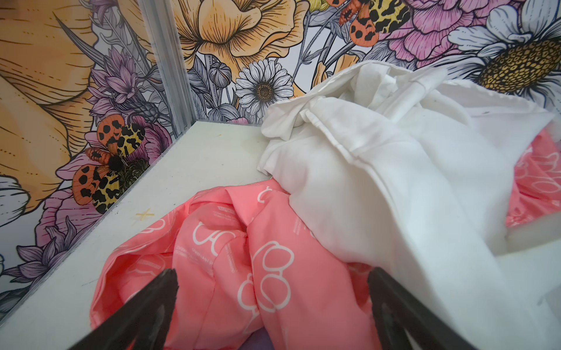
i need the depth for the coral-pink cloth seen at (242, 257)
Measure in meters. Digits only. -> 0.14
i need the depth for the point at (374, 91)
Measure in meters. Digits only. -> 0.24
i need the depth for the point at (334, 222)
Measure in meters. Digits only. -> 0.14
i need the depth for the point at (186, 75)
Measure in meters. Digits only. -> 0.44
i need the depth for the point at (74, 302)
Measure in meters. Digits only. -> 0.18
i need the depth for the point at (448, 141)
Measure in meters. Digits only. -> 0.16
